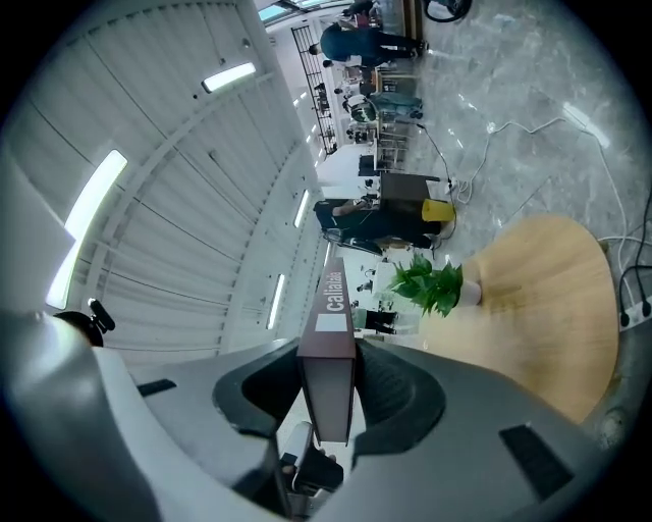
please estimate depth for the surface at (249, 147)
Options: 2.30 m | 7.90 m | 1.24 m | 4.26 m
2.30 m

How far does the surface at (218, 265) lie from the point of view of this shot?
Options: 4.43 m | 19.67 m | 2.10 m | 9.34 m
2.10 m

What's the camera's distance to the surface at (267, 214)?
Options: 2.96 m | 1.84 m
2.96 m

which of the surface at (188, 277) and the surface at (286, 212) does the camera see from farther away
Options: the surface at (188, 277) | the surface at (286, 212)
the surface at (286, 212)

